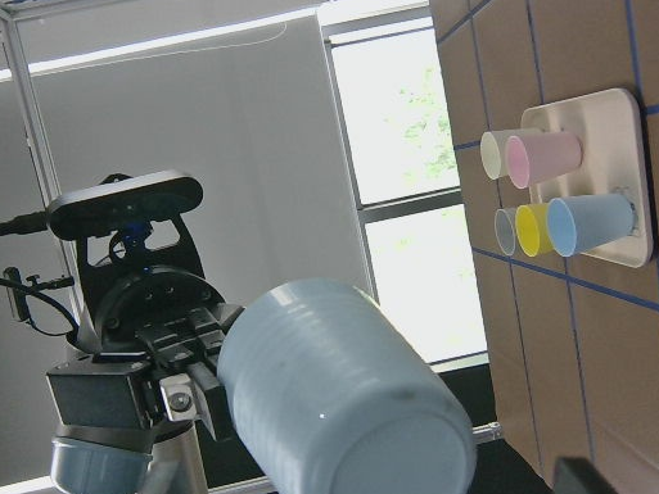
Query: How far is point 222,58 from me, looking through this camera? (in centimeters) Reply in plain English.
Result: Point 222,58 is at a depth of 244.1 centimeters.
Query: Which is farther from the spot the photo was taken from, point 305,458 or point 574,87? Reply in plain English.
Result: Out of point 305,458 and point 574,87, the one further from the camera is point 574,87.
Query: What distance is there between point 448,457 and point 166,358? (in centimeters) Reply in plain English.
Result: The 3D distance between point 448,457 and point 166,358 comes to 13.4 centimeters.
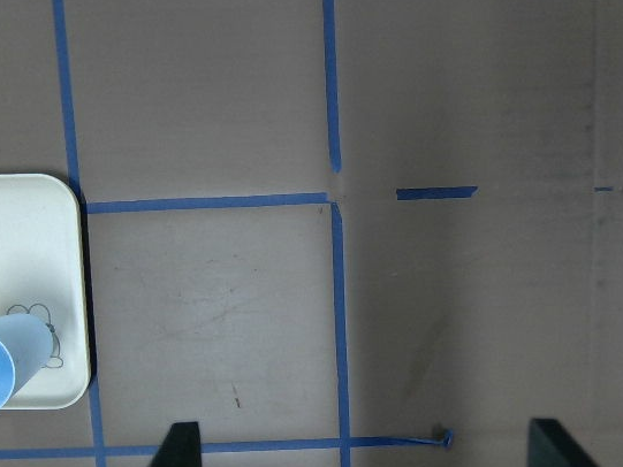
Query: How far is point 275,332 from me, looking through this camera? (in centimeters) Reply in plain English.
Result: Point 275,332 is at a depth of 50.9 centimeters.
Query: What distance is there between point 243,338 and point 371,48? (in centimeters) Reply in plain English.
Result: The 3D distance between point 243,338 and point 371,48 comes to 29.4 centimeters.
